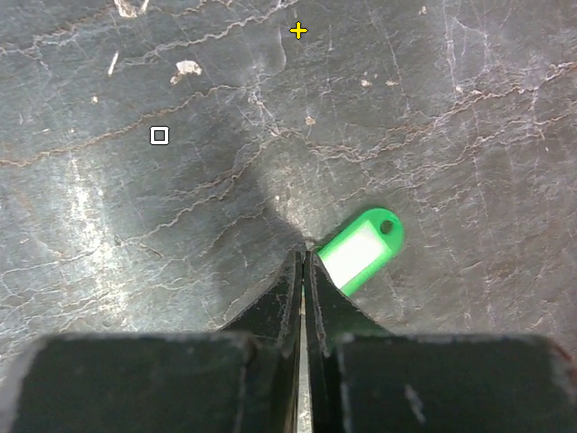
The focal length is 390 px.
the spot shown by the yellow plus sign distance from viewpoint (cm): 14
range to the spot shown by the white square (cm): 14
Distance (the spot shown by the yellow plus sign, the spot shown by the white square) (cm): 6
